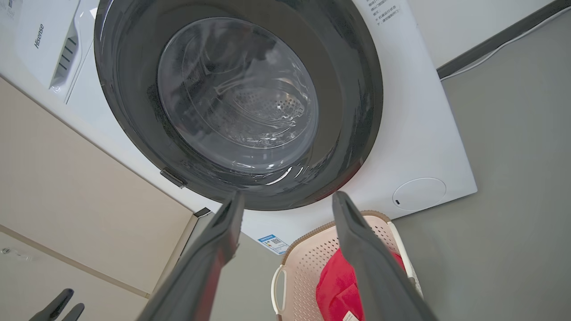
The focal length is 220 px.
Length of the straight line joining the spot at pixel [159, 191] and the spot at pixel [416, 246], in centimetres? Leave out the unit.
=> 163.8
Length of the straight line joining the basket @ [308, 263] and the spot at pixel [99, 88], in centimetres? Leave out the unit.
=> 64.2
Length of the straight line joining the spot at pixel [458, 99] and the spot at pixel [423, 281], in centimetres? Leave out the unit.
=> 64.1
